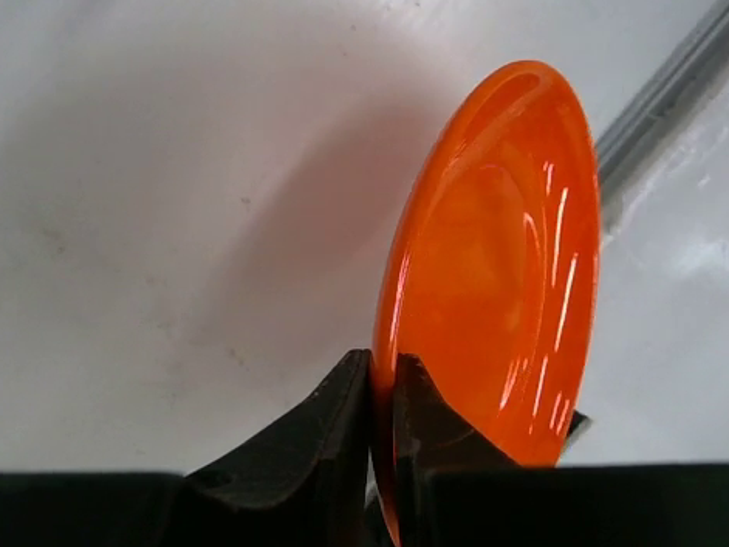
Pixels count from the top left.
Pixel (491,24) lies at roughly 23 centimetres from the camera.
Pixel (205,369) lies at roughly 25 centimetres from the camera.
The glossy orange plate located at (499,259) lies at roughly 20 centimetres from the camera.
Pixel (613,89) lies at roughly 27 centimetres from the camera.
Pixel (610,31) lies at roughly 25 centimetres from the camera.
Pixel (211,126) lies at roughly 21 centimetres from the camera.
